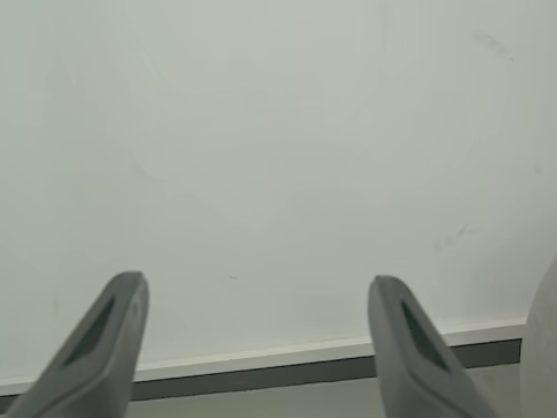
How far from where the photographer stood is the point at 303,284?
75.9 centimetres

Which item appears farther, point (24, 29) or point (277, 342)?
point (277, 342)

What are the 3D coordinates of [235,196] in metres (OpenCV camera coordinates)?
(-0.056, -0.015, 0.714)

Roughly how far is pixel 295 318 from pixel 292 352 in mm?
55

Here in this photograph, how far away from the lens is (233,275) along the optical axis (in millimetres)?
764

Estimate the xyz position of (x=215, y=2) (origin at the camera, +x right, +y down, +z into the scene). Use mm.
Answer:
(-70, -220, 620)

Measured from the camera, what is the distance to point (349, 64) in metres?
0.630

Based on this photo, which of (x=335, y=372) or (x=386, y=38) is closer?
(x=386, y=38)

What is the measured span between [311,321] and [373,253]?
138 mm

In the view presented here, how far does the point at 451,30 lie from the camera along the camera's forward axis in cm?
60.5

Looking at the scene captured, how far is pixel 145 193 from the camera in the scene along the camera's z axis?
2.376ft

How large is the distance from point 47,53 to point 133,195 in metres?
0.193

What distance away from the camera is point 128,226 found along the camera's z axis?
74.9cm

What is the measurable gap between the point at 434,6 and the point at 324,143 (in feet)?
0.603

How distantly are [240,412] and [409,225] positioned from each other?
14.56 inches

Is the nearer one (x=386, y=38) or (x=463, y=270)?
(x=386, y=38)

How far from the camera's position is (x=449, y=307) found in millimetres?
749

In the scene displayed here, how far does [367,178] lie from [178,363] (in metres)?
0.405

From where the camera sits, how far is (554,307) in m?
0.424

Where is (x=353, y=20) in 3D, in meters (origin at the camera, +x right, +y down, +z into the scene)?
(0.077, -0.198, 0.612)

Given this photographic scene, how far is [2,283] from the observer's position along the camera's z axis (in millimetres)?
813
